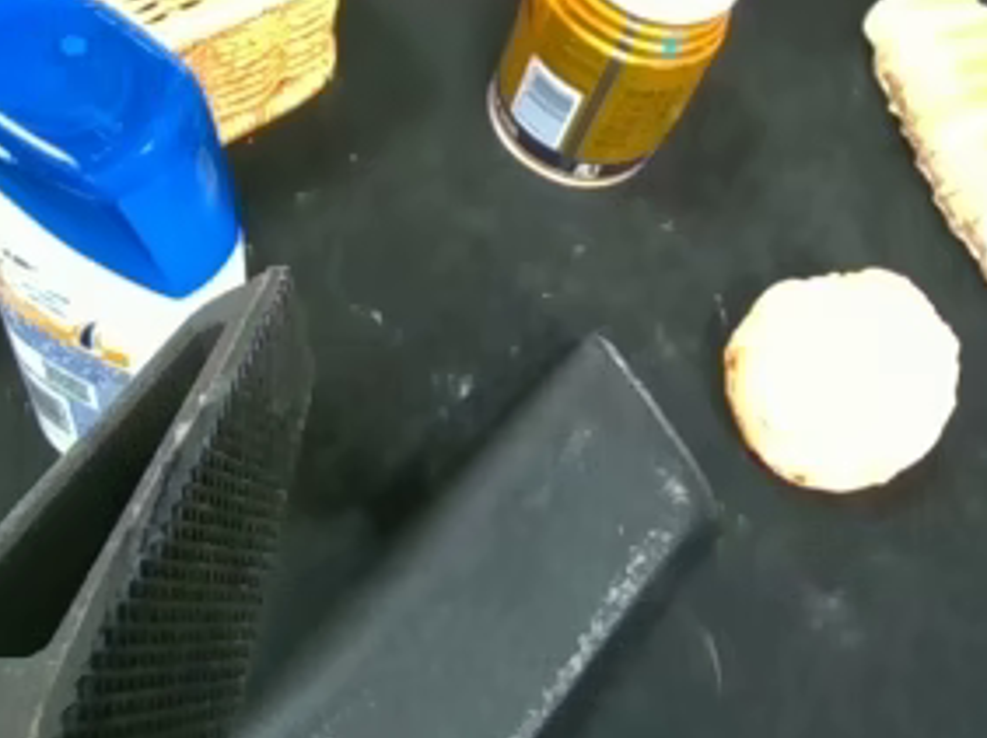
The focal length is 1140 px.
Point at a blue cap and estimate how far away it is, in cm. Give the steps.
Location: (75, 99)
Edges: (25, 207), (157, 43)
Size in pixels = √((157 − 25)² + (207 − 43)²) = 211 px
True size ≈ 3.6 cm
Distance = focal length × true size / size in pixels = 1140 × 3.6 / 211 = 19.5 cm
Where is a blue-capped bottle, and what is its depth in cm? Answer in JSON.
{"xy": [89, 169], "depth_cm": 18.3}
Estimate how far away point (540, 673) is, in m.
0.30
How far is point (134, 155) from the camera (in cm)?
18.7
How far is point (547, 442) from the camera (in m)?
0.32
